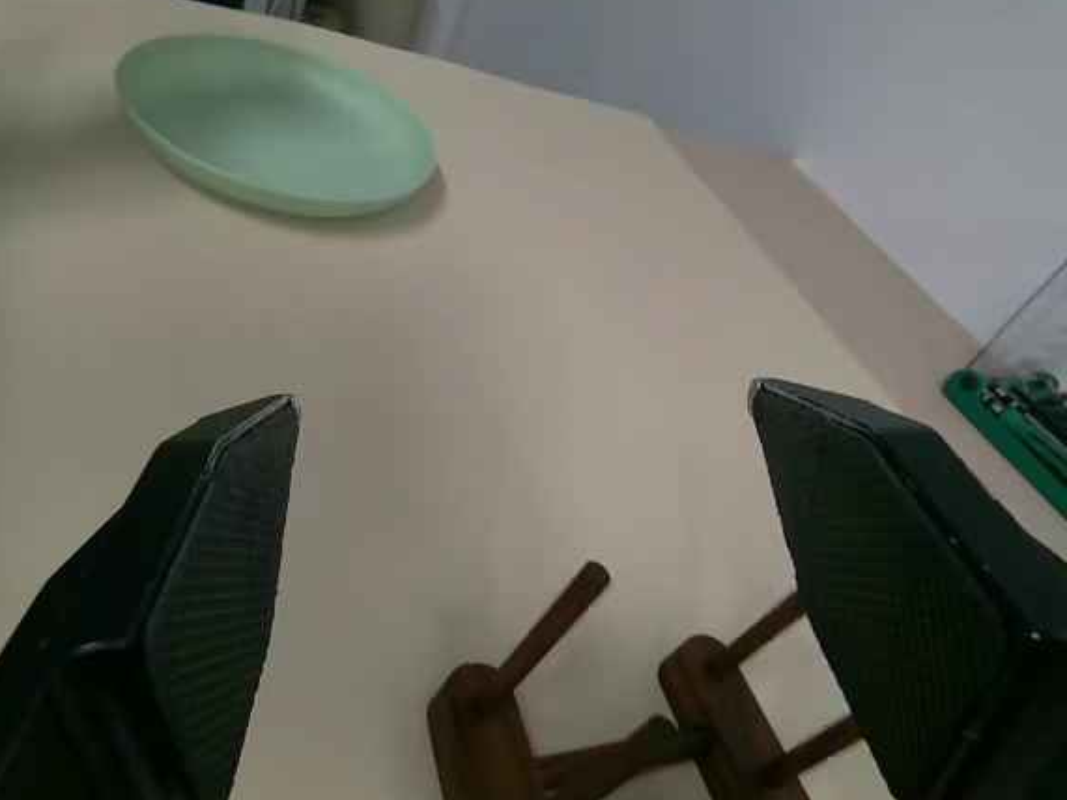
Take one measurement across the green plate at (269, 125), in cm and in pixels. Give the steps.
Actual span ≈ 18.8 cm
Opposite edges: (117, 74), (427, 178)
Span in the image = sqrt((427 - 117)^2 + (178 - 74)^2) = 327 px
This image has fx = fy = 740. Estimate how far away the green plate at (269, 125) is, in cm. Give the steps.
Distance from the camera = focal length * actual span / span in the image = 740 * 18.8 / 327 = 42.5 cm
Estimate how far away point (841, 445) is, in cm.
8.0
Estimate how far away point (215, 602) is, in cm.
7.0
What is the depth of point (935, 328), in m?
0.626
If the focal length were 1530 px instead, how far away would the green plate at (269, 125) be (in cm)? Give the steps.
Distance from the camera = focal length * actual span / span in the image = 1530 * 18.8 / 327 = 88.0 cm
